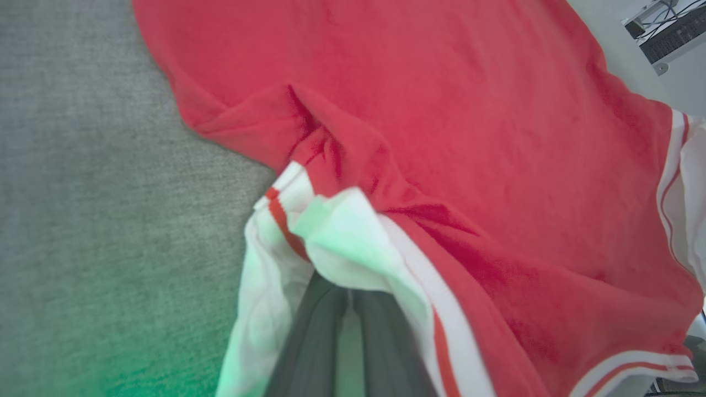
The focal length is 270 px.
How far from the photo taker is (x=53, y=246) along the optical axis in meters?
0.065

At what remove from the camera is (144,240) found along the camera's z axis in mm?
74

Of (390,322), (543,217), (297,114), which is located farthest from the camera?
(543,217)

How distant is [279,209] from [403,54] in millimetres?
91

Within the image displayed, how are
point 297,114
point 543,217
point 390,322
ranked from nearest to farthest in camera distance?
point 390,322
point 297,114
point 543,217

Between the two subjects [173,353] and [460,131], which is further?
[460,131]

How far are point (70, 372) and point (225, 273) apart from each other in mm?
43

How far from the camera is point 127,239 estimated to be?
2.84 inches

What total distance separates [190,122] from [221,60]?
0.089 feet

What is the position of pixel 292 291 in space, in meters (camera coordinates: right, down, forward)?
(-0.017, 0.029, 0.079)

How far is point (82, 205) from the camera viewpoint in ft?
0.228

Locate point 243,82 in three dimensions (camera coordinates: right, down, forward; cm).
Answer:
(-3.9, -3.9, 9.6)

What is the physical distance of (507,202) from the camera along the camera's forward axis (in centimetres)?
13.0

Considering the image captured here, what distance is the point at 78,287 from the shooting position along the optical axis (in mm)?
66

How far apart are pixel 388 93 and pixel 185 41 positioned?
0.078 metres

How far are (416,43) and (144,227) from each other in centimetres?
13.1

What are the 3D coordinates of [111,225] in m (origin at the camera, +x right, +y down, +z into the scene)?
(-0.066, 0.009, 0.071)

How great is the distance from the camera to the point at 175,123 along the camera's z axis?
0.083 metres

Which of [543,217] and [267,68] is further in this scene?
[543,217]

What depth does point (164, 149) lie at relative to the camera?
0.080m

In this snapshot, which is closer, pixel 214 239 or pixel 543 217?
pixel 214 239

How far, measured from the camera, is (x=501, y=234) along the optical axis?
0.406 ft
